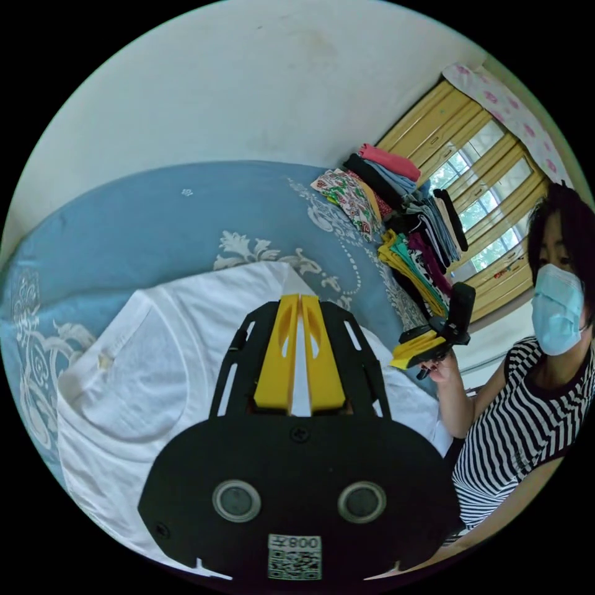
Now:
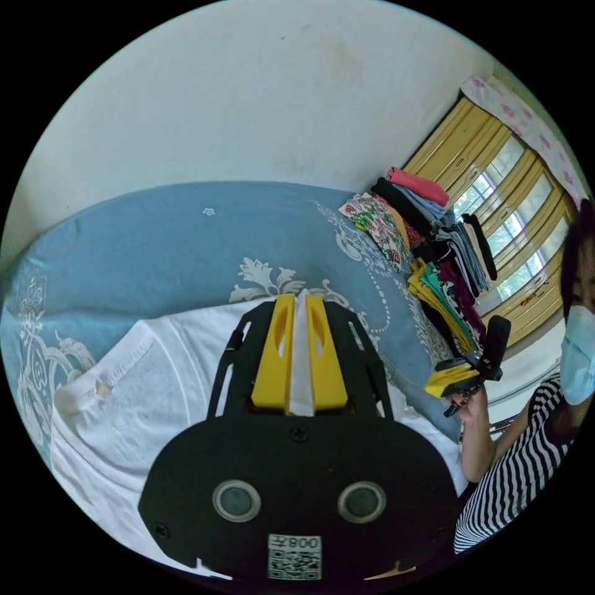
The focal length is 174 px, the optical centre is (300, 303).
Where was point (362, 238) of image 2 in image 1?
[334, 211]
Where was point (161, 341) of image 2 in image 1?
[157, 307]
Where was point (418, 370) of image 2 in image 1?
[389, 329]
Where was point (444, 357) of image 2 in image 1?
[415, 319]
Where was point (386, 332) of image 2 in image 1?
[357, 294]
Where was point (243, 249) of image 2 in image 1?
[222, 224]
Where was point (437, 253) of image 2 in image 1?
[408, 226]
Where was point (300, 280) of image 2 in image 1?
[275, 249]
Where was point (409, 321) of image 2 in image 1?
[380, 286]
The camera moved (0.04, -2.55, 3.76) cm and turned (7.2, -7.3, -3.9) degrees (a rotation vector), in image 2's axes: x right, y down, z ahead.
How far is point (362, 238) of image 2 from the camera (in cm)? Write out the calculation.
Match in image 1: (334, 211)
Lens distortion: too large to triangulate
Estimated depth ≈ 59.4 cm
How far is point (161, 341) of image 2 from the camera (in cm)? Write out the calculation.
Match in image 1: (157, 307)
Lens distortion: too large to triangulate
Estimated depth ≈ 15.6 cm
